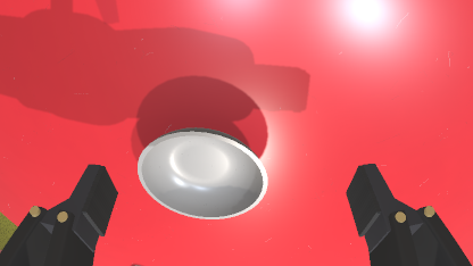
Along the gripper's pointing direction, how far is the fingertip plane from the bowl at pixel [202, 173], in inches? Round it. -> Approximately 2 in.
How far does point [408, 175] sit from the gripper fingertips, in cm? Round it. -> Distance is 17 cm.
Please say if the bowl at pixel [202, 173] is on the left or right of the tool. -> Left, judging by the image.
